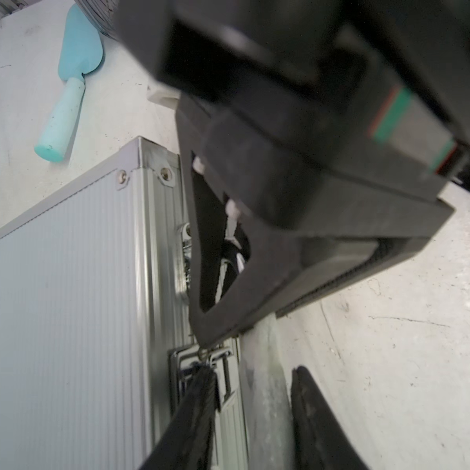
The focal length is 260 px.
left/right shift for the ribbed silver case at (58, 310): left by 105 mm
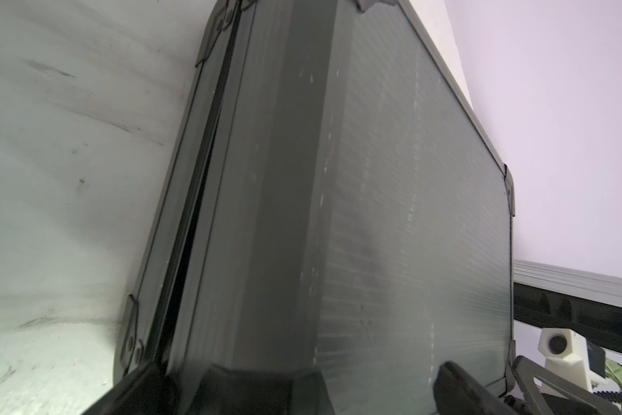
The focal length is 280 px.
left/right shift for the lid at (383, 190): right by 38 mm
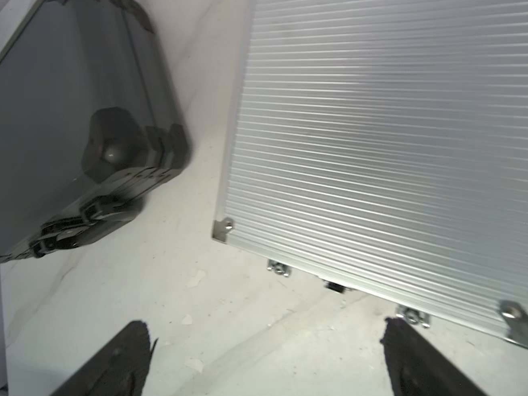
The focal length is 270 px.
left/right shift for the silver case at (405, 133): right by 87 mm
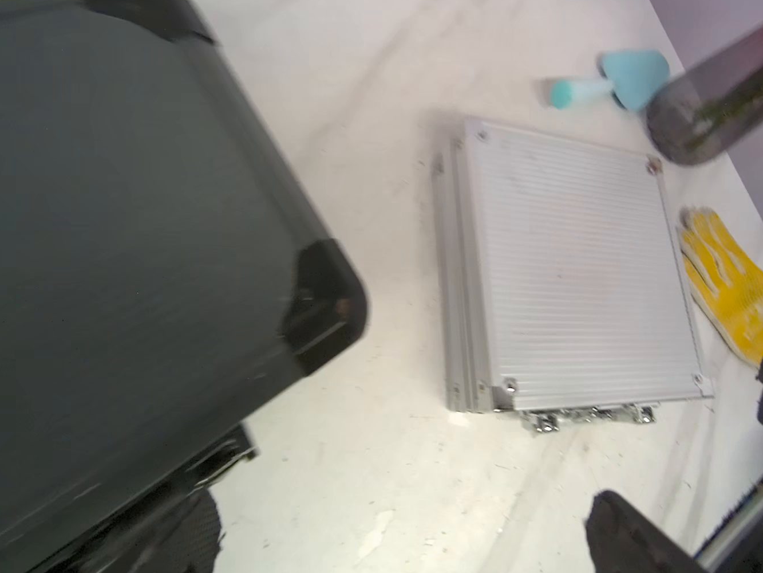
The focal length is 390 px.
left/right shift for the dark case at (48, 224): left by 147 mm
